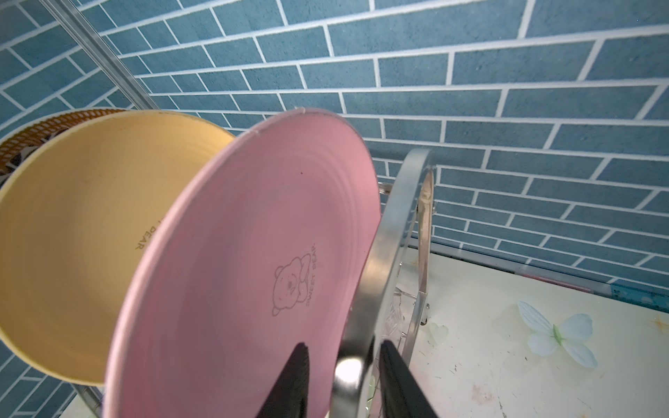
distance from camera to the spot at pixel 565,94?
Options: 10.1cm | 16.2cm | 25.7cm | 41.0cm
25.7cm
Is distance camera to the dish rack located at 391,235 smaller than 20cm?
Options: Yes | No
Yes
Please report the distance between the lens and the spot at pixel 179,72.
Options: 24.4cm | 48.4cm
48.4cm
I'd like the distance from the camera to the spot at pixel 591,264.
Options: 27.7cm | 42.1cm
42.1cm
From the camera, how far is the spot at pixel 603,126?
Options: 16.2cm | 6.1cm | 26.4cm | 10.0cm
26.4cm
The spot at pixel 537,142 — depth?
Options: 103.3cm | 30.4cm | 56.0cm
30.4cm
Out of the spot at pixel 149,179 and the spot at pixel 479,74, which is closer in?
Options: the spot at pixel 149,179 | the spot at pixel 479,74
the spot at pixel 149,179
